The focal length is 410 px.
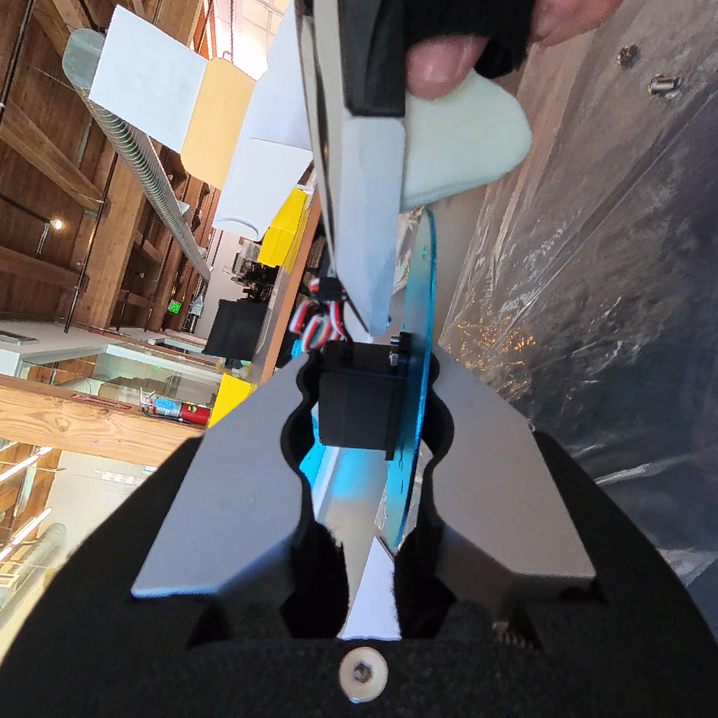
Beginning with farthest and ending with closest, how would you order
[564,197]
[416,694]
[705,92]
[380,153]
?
[564,197], [705,92], [380,153], [416,694]

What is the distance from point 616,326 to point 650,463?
0.05 m

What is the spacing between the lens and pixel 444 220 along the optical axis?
0.31 m

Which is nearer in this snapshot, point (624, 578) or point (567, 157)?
point (624, 578)

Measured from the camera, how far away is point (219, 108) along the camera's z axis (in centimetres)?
123.4

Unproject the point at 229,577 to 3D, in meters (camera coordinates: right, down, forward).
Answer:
(-0.020, 0.034, 0.062)

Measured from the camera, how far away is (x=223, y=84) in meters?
1.23

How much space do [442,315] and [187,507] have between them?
0.22 metres

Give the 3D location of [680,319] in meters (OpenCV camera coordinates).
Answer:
(0.096, -0.011, 0.121)

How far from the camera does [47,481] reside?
4.71 meters

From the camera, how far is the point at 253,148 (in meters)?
0.57

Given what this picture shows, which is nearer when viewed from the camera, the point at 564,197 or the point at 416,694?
the point at 416,694

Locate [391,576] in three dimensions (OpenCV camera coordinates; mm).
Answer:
(19, 125, 225)

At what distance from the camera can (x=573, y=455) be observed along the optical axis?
0.458 ft

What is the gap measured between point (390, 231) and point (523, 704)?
11.0cm

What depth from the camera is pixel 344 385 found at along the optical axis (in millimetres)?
145

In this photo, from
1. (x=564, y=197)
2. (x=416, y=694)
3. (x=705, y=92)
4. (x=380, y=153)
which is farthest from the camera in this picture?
(x=564, y=197)

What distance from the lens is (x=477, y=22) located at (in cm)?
10.1

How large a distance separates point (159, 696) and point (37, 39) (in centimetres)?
613.9

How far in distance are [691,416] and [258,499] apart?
11.5 cm

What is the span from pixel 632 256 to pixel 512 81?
0.20m

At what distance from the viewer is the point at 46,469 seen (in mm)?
4703
